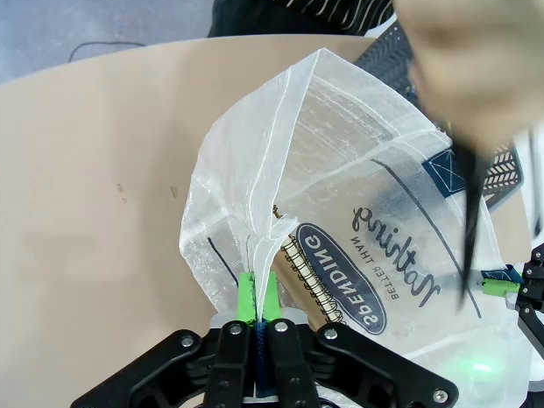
Say whether the point at (494, 212) sits closer to the lens than the point at (53, 363) does. Reply YES or NO. Answer: NO
How far does the camera sit from the point at (95, 150)? Answer: ~31.2 cm
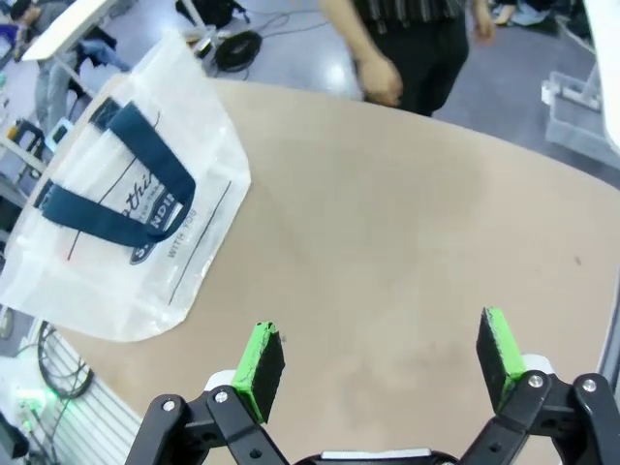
Say whether the point at (521, 94) sits closer to the lens than the point at (533, 244) does. Reply YES or NO. Answer: NO
How far does the camera sit from the point at (430, 357)? Answer: ~39.0 cm
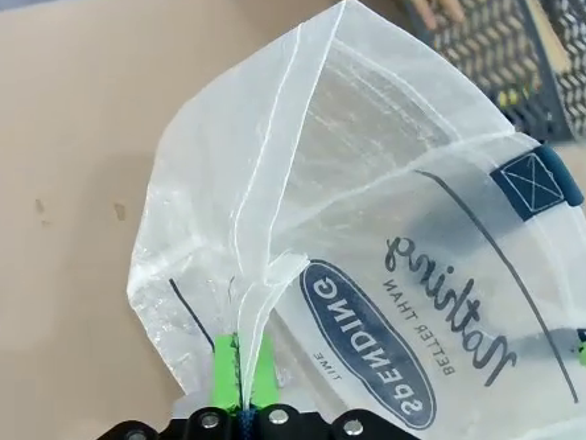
Say whether the point at (77, 168) sits closer to the lens than the point at (36, 401) does. Reply YES or NO. Answer: NO
How far does the camera sit from the point at (160, 25)? Answer: ~38.0 cm
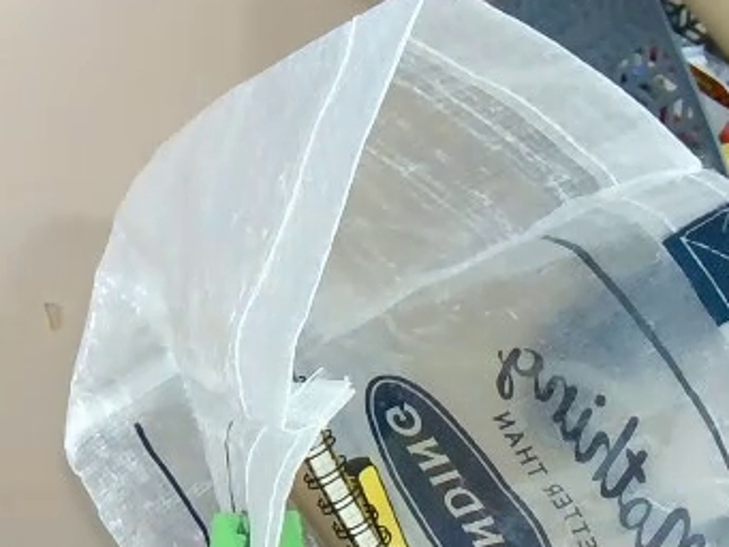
Say whether the point at (13, 304) sits closer to the lens than the point at (204, 67) does. Reply YES or NO. Answer: YES
How far does the camera sit from the point at (82, 92)? Answer: ~36.1 cm
